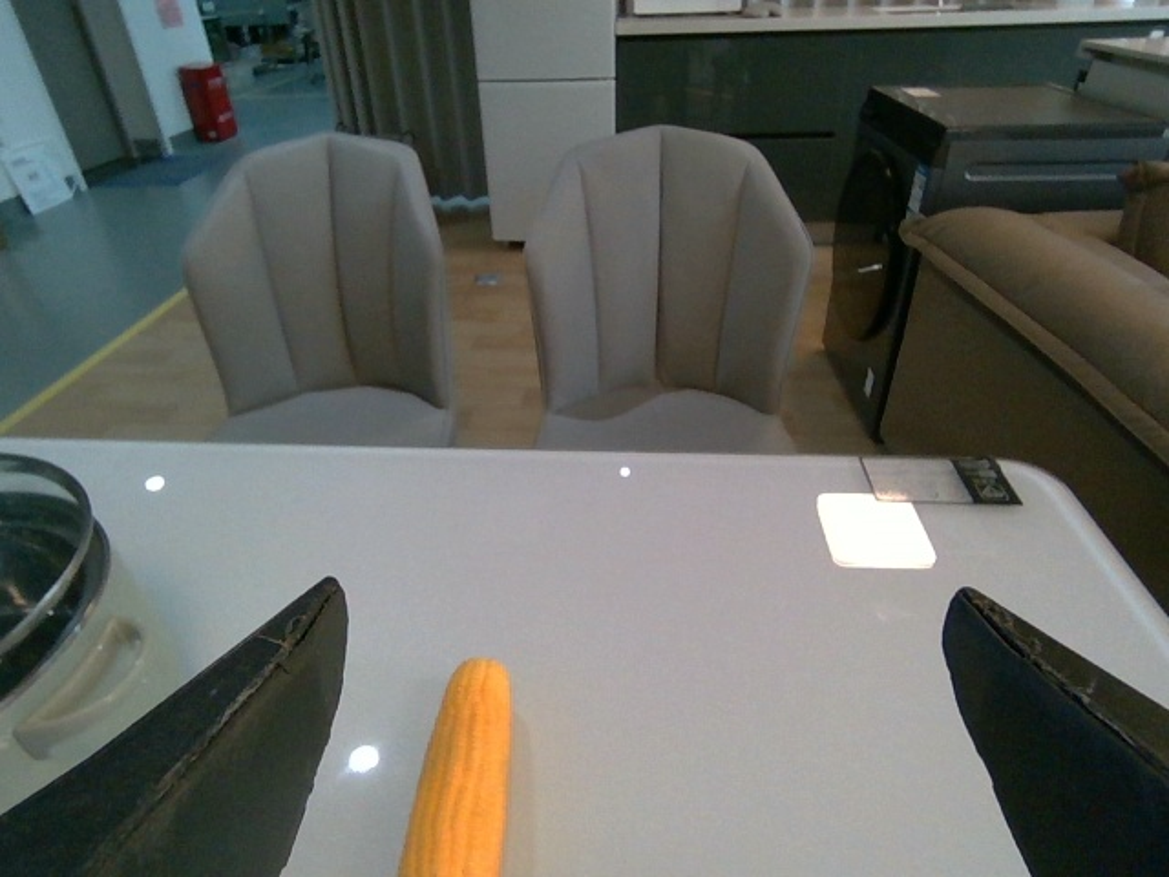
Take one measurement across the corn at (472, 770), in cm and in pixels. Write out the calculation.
Actual size: about 4.6 cm
Endpoints: (424, 765), (508, 774)
Apparent size = sqrt((508 - 424)^2 + (774 - 765)^2) = 84 px
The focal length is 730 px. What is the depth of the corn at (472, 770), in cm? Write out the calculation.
Depth = focal length * actual size / apparent size = 730 * 4.6 / 84 = 40.0 cm
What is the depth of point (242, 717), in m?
0.073
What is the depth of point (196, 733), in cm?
7.0
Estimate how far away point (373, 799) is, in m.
0.422
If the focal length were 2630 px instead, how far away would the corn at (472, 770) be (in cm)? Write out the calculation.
Depth = focal length * actual size / apparent size = 2630 * 4.6 / 84 = 144.0 cm
